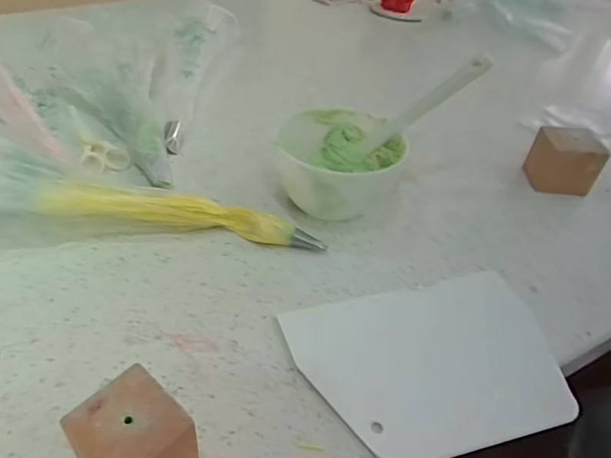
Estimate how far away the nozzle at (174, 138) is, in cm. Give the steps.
Endpoints: (173, 120), (173, 155)
True span ~ 4.1 cm
Span in pixels = 155 - 120 = 35 px
Focal length ~ 470 px
Depth = focal length * true span / span in pixels = 470 * 4.1 / 35 = 55.1 cm
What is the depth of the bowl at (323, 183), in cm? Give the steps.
Endpoints: (273, 156), (407, 156)
True span ~ 13.1 cm
Span in pixels = 407 - 273 = 134 px
Depth = focal length * true span / span in pixels = 470 * 13.1 / 134 = 45.9 cm
